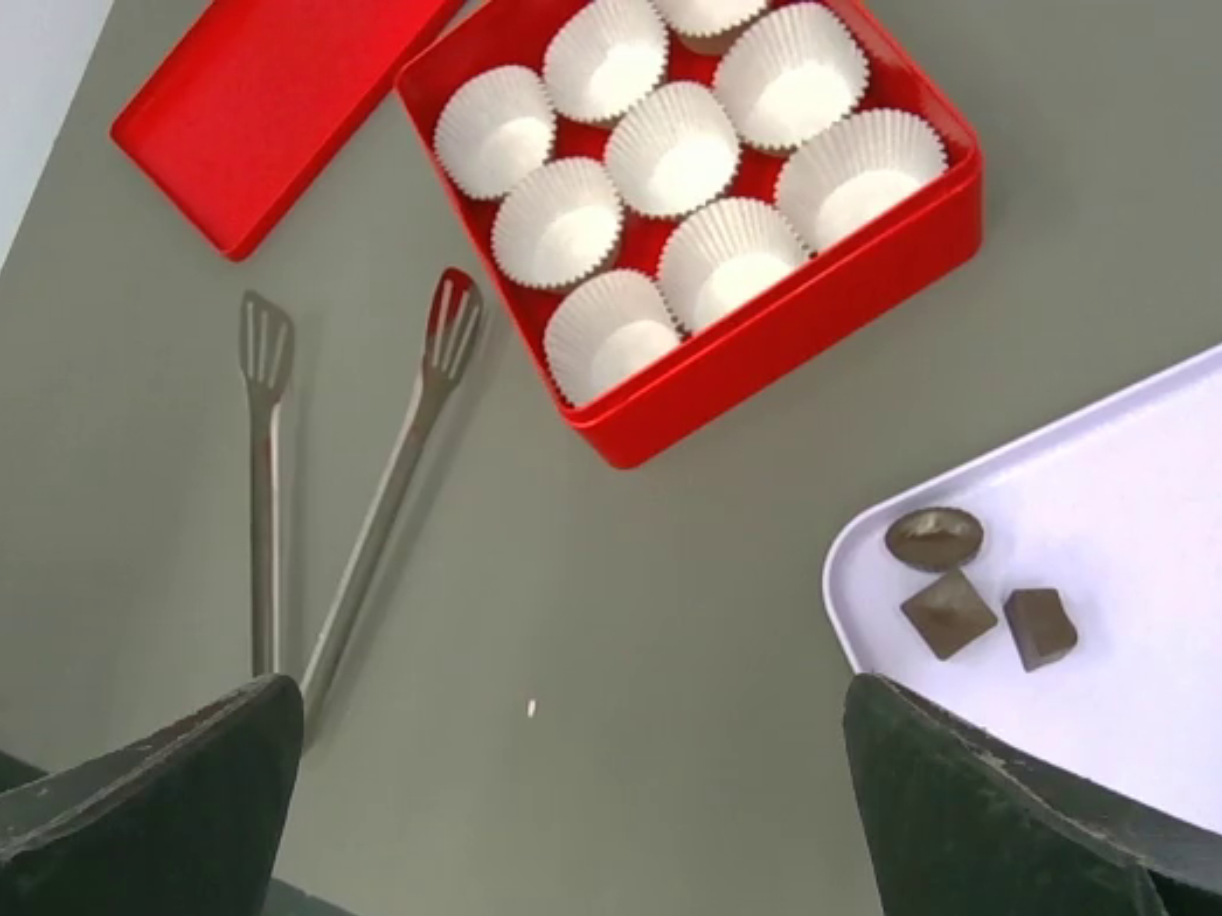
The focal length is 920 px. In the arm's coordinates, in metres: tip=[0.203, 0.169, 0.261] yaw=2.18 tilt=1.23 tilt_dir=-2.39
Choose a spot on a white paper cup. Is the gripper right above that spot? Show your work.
White paper cup: at (877, 157)
Spot straight below the gripper: (816, 805)
Gap right in the image ≈ 0.056 m
Gap up in the image ≈ 0.277 m
Image right, in the arm's axes = (cos(yaw), sin(yaw)) = (cos(2.18), sin(2.18)) = (-0.572, 0.820)
Image up, in the arm's axes = (-sin(yaw), cos(yaw)) = (-0.820, -0.572)
Move = gap right × image right + gap up × image up = 0.056 × (-0.572, 0.820) + 0.277 × (-0.820, -0.572) = (-0.259, -0.113) m
New position = tip + move = (0.203, 0.169) + (-0.259, -0.113) = (-0.056, 0.056) m
Length of the move = √((-0.259)² + (-0.113)²) = 0.283 m
Lined up (within 0.02 m)? 0.283 ≥ 0.02, so no
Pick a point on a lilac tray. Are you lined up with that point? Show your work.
Lilac tray: at (1178, 508)
Spot straight below the gripper: (816, 805)
Gap right in the image ≈ 0.146 m
Gap up in the image ≈ 0.104 m
Image right, in the arm's axes = (cos(yaw), sin(yaw)) = (cos(2.18), sin(2.18)) = (-0.572, 0.820)
Image up, in the arm's axes = (-sin(yaw), cos(yaw)) = (-0.820, -0.572)
Move = gap right × image right + gap up × image up = 0.146 × (-0.572, 0.820) + 0.104 × (-0.820, -0.572) = (-0.169, 0.060) m
New position = tip + move = (0.203, 0.169) + (-0.169, 0.060) = (0.034, 0.229) m
Length of the move = √((-0.169)² + 0.060²) = 0.179 m
Lined up (within 0.02 m)? 0.179 ≥ 0.02, so no
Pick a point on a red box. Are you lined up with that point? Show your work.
Red box: at (928, 234)
Spot straight below the gripper: (816, 805)
Gap right in the image ≈ 0.071 m
Gap up in the image ≈ 0.222 m
Image right, in the arm's axes = (cos(yaw), sin(yaw)) = (cos(2.18), sin(2.18)) = (-0.572, 0.820)
Image up, in the arm's axes = (-sin(yaw), cos(yaw)) = (-0.820, -0.572)
Move = gap right × image right + gap up × image up = 0.071 × (-0.572, 0.820) + 0.222 × (-0.820, -0.572) = (-0.223, -0.069) m
New position = tip + move = (0.203, 0.169) + (-0.223, -0.069) = (-0.020, 0.100) m
Length of the move = √((-0.223)² + (-0.069)²) = 0.233 m
Lined up (within 0.02 m)? 0.233 ≥ 0.02, so no
